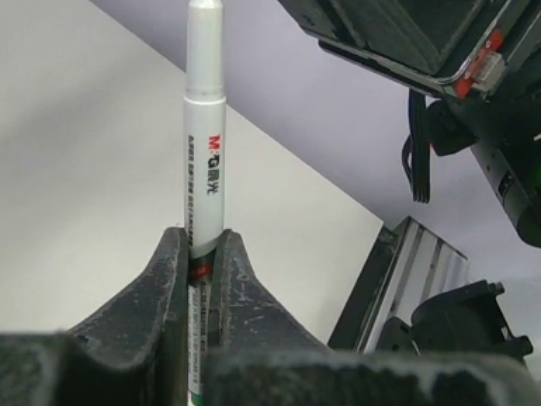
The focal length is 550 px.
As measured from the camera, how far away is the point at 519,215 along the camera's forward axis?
0.269m

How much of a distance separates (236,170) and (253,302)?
1.769ft

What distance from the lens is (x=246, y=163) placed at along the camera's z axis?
65.6 centimetres

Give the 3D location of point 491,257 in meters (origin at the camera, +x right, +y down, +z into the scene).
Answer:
(0.281, 0.069, 0.727)

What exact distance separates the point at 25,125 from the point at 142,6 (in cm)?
30.6

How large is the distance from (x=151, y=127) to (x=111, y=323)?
1.785 feet

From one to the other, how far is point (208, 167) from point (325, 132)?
605 mm

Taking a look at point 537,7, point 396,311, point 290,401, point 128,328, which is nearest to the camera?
point 290,401

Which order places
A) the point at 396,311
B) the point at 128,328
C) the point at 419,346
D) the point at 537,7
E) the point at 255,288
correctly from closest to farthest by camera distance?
the point at 128,328 → the point at 255,288 → the point at 537,7 → the point at 419,346 → the point at 396,311

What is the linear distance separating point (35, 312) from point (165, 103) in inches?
12.96

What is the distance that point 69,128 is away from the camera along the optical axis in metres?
0.548

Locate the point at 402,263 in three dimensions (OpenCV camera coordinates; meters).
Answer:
(0.156, 0.071, 0.672)

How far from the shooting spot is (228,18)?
27.64 inches

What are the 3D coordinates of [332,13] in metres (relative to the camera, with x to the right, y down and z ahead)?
(0.015, -0.047, 0.137)

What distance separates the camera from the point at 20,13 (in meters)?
0.635

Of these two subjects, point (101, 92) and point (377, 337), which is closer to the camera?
point (377, 337)

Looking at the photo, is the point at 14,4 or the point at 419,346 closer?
the point at 419,346

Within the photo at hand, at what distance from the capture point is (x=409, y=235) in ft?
2.353

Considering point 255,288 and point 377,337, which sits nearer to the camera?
point 255,288

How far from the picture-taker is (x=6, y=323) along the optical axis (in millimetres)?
385

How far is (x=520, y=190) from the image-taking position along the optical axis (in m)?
0.262

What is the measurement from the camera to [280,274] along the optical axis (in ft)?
1.832

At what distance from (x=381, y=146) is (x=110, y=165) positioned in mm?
342
